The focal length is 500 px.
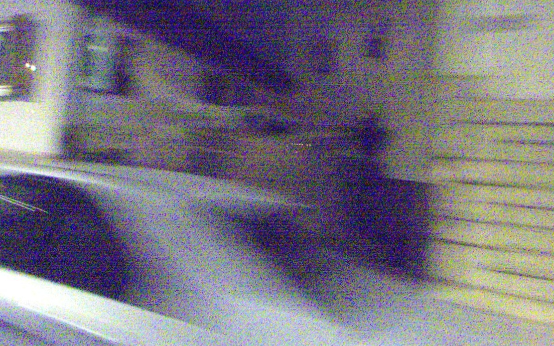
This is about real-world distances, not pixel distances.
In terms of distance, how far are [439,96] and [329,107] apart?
15.5 feet

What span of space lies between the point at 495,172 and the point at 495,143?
0.27 meters

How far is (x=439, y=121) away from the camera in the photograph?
1855 cm

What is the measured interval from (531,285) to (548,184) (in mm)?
909

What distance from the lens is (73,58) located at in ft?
25.4

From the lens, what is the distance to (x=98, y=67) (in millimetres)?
8316

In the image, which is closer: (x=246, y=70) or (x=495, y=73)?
(x=495, y=73)

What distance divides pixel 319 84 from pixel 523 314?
1173 centimetres

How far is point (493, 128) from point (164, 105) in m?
6.68

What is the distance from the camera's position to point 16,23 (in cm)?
774

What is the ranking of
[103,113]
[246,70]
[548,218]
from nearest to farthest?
[548,218] < [103,113] < [246,70]

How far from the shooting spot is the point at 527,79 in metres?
5.02

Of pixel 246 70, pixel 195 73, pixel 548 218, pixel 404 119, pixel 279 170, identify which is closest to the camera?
pixel 548 218

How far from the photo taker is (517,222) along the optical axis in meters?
4.97

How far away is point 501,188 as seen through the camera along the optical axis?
5.02 metres

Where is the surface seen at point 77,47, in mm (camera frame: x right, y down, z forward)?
(-3275, -1976, 7789)

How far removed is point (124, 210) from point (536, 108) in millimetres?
4329

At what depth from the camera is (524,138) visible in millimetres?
4963

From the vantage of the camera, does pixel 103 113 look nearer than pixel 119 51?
No

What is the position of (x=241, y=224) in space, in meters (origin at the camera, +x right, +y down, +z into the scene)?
(-0.16, 0.21, 2.07)

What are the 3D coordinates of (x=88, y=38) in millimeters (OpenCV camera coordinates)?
(-3225, -2207, 8139)

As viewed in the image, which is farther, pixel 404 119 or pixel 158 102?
pixel 404 119

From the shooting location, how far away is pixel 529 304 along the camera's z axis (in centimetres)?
490
